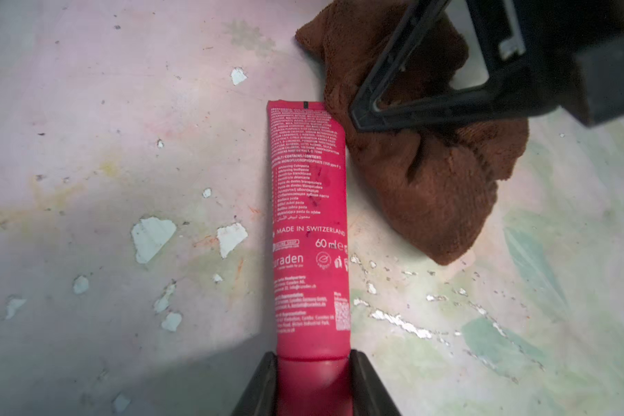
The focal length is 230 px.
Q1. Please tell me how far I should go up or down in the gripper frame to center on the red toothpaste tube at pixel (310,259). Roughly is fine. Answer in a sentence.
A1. The up/down offset of the red toothpaste tube at pixel (310,259) from the tool axis, in the gripper's own frame, is 3 cm up.

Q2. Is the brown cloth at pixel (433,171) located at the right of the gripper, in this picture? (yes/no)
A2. Yes.

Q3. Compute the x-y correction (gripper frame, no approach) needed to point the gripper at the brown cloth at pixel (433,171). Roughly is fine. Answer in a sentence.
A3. Aligning the claw with the brown cloth at pixel (433,171) in the gripper frame takes 5 cm right and 6 cm up.

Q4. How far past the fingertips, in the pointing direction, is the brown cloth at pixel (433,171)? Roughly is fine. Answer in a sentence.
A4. In the gripper's forward direction, the gap from the tips to the brown cloth at pixel (433,171) measures 4 cm.

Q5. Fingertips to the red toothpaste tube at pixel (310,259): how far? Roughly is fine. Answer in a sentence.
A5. The distance from the fingertips to the red toothpaste tube at pixel (310,259) is 4 cm.

